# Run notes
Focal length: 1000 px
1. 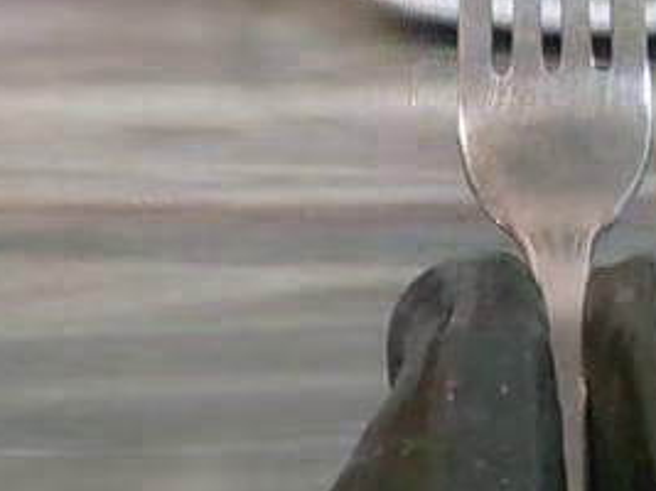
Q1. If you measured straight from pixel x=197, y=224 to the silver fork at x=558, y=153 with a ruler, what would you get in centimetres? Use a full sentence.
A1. In the real scene, pixel x=197, y=224 and the silver fork at x=558, y=153 are separated by 25.1 cm, point to point.

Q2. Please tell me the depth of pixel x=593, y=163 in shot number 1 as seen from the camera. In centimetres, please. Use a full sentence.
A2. The scene depth at pixel x=593, y=163 in shot number 1 is 11.4 cm.

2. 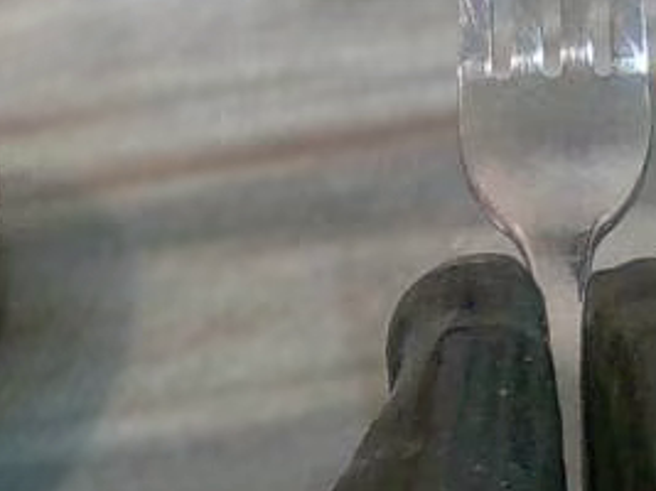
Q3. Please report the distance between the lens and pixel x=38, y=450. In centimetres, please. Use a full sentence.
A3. The estimated depth of pixel x=38, y=450 from the camera is 17.2 cm.

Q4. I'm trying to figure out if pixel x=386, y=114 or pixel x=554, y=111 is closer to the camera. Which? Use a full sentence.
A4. Weighing pixel x=386, y=114 against pixel x=554, y=111 for camera distance, the nearer is pixel x=554, y=111.

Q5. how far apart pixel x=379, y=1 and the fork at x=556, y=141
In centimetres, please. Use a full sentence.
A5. The distance from pixel x=379, y=1 to the fork at x=556, y=141 is 15.1 cm.

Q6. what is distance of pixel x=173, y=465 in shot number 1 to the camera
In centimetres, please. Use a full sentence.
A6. The photo places pixel x=173, y=465 in shot number 1 at a depth of 24.7 cm.

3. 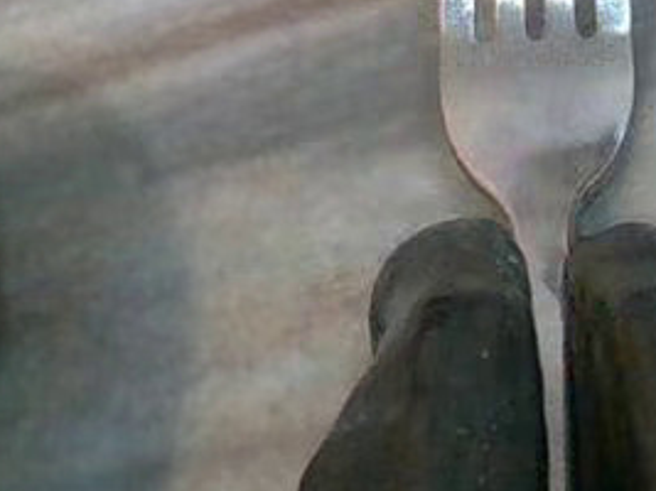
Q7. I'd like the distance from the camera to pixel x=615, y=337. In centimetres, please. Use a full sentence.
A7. In this image, the depth of pixel x=615, y=337 is roughly 8.4 cm.

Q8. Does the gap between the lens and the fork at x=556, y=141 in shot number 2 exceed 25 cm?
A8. No

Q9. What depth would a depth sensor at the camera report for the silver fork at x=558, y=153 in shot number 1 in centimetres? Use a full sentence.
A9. Measured from the camera, the silver fork at x=558, y=153 in shot number 1 is 11.6 cm away.

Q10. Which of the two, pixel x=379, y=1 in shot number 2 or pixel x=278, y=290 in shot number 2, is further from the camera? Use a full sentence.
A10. Of pixel x=379, y=1 in shot number 2 and pixel x=278, y=290 in shot number 2, the camera is farther from pixel x=379, y=1 in shot number 2.

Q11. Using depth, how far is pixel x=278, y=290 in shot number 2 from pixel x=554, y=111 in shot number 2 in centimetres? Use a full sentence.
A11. As the crow flies, pixel x=278, y=290 in shot number 2 to pixel x=554, y=111 in shot number 2 is 7.9 cm.

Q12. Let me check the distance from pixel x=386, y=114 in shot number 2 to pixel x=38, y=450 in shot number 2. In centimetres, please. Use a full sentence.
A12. The distance separating pixel x=386, y=114 in shot number 2 and pixel x=38, y=450 in shot number 2 is roughly 9.7 cm.

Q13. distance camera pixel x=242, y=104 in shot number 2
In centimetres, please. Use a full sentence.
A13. The distance between the lens and pixel x=242, y=104 in shot number 2 is 23.8 cm.

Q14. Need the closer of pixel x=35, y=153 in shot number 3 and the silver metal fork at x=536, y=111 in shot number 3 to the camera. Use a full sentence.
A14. Between pixel x=35, y=153 in shot number 3 and the silver metal fork at x=536, y=111 in shot number 3, the lens is nearest to the silver metal fork at x=536, y=111 in shot number 3.

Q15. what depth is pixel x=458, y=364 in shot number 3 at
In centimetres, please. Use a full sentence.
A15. The camera sees pixel x=458, y=364 in shot number 3 at a depth of 7.8 cm.

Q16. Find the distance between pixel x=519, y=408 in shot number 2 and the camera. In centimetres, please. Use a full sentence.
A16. Measured from the camera, pixel x=519, y=408 in shot number 2 is 7.1 cm away.

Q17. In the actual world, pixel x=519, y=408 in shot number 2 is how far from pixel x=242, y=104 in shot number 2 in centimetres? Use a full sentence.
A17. The vector from pixel x=519, y=408 in shot number 2 to pixel x=242, y=104 in shot number 2 has a length of 17.7 cm.

